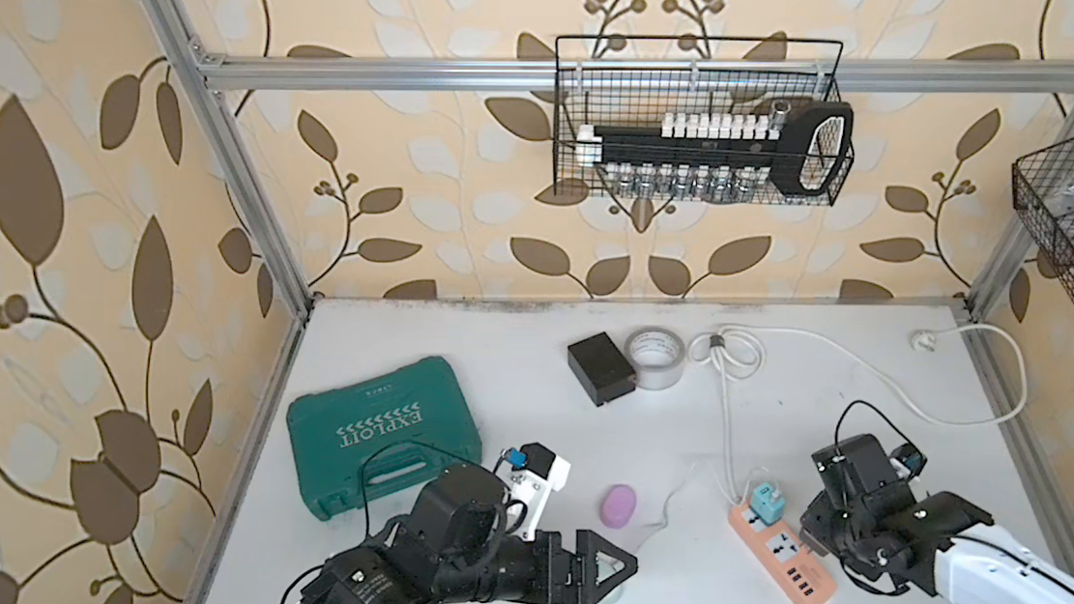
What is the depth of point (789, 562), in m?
0.898
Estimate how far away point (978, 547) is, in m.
0.557
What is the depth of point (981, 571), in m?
0.548
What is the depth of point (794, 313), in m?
1.232
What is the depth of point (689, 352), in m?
1.146
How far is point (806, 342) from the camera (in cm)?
116.4
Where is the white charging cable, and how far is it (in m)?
(701, 479), 0.998 m
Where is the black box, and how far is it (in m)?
(607, 374), 1.079 m
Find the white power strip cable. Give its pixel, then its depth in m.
(921, 341), 1.145 m
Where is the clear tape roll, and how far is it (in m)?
(657, 355), 1.148 m
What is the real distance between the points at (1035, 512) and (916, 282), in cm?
43.5
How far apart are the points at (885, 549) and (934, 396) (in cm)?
56.9
